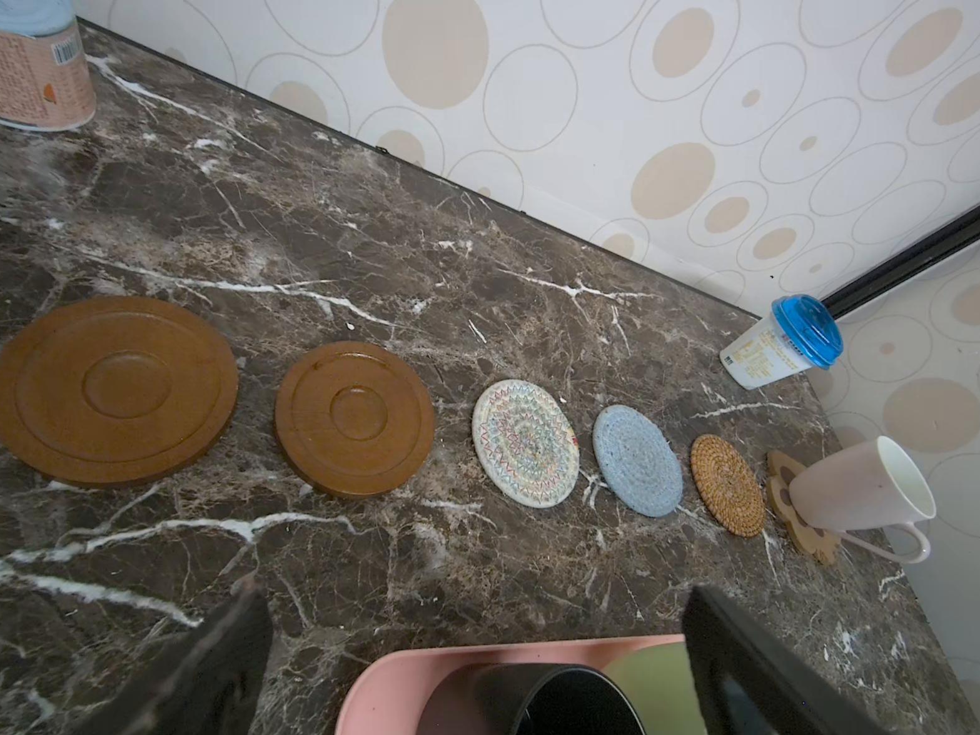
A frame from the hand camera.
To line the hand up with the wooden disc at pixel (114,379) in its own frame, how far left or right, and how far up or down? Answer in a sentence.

The in-plane displacement from the gripper axis to the wooden disc at pixel (114,379) amounts to 20.4 cm to the left and 2.1 cm down.

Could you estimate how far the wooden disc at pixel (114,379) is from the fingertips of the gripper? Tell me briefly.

25.3 cm.

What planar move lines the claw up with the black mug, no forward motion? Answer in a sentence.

That's 1.8 cm to the right and 10.2 cm down.

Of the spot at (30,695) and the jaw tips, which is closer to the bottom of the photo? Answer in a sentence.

The spot at (30,695) is closer to the bottom edge than the jaw tips.

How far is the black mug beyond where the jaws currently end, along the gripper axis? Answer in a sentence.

It's 3.4 cm.

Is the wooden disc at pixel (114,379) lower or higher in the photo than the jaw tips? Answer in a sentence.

In the photo, the wooden disc at pixel (114,379) appears higher than the jaw tips.

